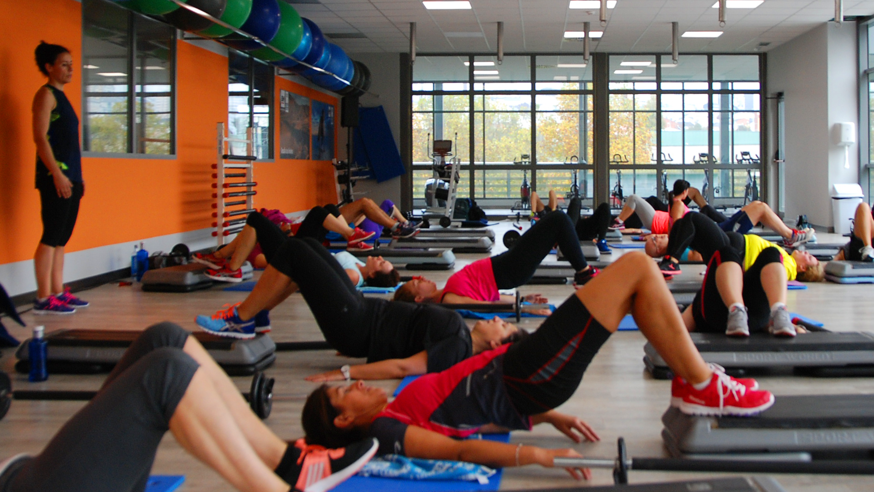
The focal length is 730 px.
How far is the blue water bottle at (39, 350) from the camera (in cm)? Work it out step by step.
Edges: (38, 325), (38, 381)
True size: about 24.3 cm
Apparent size = 381 - 325 = 56 px
Distance from the camera = focal length * true size / apparent size = 730 * 24.3 / 56 = 316.8 cm
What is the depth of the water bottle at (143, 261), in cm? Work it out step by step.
Edges: (141, 242), (141, 279)
True size: about 31.8 cm
Apparent size = 279 - 242 = 37 px
Distance from the camera = focal length * true size / apparent size = 730 * 31.8 / 37 = 627.4 cm
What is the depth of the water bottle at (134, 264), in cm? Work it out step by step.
Edges: (134, 244), (134, 280)
True size: about 30.7 cm
Apparent size = 280 - 244 = 36 px
Distance from the camera = focal length * true size / apparent size = 730 * 30.7 / 36 = 622.5 cm
